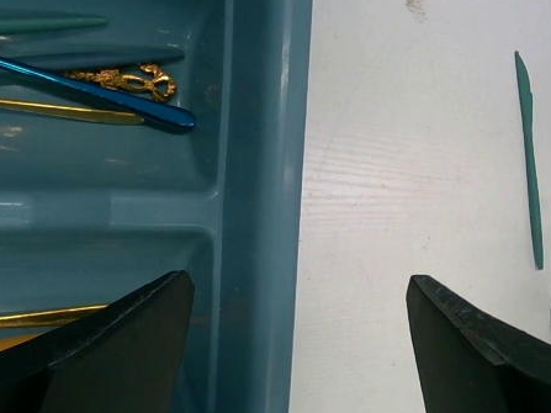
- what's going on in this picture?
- a gripper with two black fingers is over a white surface, with a blue-green divided tray holding shiny blue and gold utensils on the left and a thin green utensil lying on the right.
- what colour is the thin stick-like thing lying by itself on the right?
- dark green
- Could you estimate how far the spot at pixel (132, 317) is from the camera in m? Roughly is fine.
- Somewhere near 0.11 m.
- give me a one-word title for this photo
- cutlery
- Of the two, the spot at pixel (170, 220) and the spot at pixel (509, 197), which is closest to the camera?
- The spot at pixel (170, 220) is nearer the lens.
